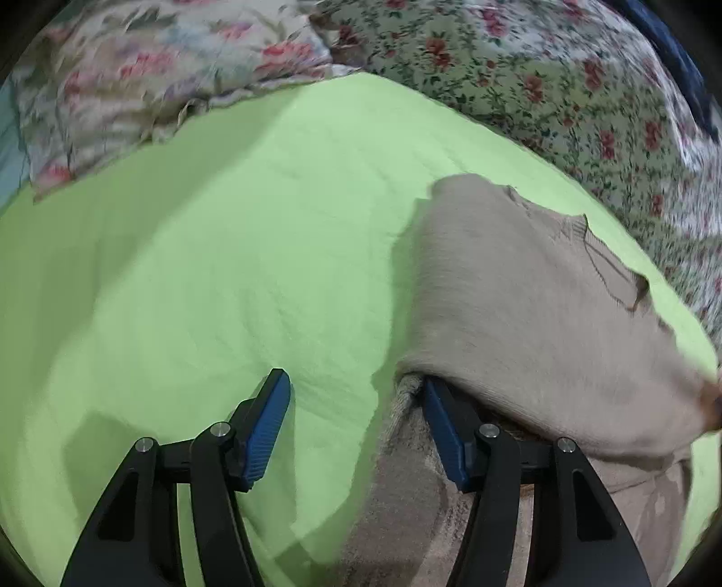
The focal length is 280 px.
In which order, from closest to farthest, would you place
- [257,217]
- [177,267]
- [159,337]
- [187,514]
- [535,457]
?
[535,457] → [187,514] → [159,337] → [177,267] → [257,217]

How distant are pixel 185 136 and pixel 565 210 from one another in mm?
437

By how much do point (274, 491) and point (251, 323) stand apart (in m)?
0.088

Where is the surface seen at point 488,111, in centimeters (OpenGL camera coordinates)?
(19.2, 28.0, -30.5)

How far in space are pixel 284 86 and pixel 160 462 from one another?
0.375 meters

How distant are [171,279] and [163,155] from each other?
15.6cm

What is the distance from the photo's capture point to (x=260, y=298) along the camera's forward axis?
15.2cm

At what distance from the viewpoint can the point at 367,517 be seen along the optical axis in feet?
0.305

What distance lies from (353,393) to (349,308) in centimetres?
4.8

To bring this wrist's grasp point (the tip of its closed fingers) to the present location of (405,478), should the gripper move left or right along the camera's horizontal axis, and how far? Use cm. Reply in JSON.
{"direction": "right", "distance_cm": 2.2}

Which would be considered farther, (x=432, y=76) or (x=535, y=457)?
(x=432, y=76)

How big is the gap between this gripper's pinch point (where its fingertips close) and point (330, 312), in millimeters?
42

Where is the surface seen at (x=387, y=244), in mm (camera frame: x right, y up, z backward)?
(21, 39, -184)

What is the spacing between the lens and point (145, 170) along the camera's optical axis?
0.602 ft

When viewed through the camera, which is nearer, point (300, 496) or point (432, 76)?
point (300, 496)

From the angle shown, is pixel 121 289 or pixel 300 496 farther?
pixel 121 289

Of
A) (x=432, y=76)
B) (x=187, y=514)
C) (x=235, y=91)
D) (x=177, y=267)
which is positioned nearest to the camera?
(x=187, y=514)

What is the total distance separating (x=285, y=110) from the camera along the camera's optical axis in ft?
0.782

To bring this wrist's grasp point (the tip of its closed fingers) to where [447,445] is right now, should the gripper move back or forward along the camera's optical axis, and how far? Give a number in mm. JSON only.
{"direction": "back", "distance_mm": 52}

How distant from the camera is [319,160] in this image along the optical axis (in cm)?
21.1

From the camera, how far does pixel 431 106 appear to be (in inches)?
11.66

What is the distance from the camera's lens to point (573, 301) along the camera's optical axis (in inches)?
6.81

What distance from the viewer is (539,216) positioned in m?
0.215

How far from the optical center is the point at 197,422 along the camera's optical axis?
113 millimetres

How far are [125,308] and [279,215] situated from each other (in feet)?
0.398

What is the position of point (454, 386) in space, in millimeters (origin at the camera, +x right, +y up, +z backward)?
(41, -35, -108)

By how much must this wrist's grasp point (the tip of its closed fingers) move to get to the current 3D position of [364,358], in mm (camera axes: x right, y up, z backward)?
(5, 5, -17)
